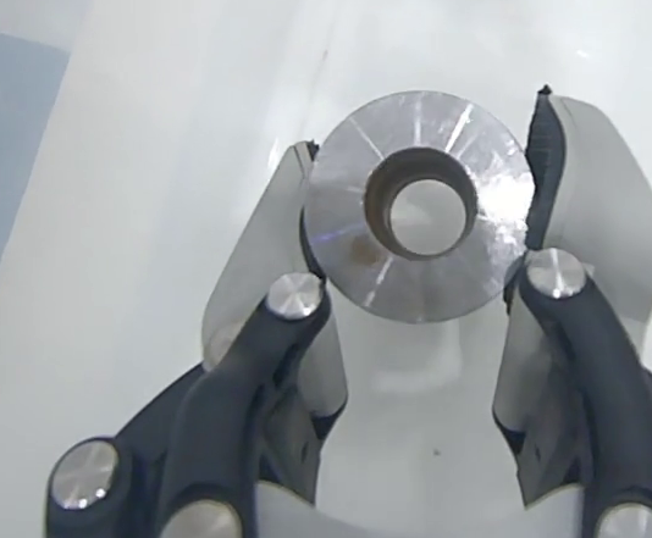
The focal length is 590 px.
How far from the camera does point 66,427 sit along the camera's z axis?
0.179m

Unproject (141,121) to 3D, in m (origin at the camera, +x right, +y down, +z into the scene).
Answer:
(-0.053, -0.042, 0.172)

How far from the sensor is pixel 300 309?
0.092 m

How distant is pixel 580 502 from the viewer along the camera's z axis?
0.065 m

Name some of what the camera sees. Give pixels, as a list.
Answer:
- metal ring (403,277)

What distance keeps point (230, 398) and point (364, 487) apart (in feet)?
0.306

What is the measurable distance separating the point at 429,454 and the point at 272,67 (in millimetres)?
112

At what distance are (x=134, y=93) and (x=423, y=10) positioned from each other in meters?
0.085

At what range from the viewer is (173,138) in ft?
0.561

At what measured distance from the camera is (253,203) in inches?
6.60

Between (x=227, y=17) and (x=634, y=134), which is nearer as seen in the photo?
(x=634, y=134)

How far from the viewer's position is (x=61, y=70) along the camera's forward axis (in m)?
0.091

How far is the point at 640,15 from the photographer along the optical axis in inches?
5.53

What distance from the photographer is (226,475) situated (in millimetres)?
73

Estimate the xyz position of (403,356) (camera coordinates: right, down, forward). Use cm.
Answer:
(1.9, 2.3, 16.0)

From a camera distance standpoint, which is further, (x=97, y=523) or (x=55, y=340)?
(x=55, y=340)

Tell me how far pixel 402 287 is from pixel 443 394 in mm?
65
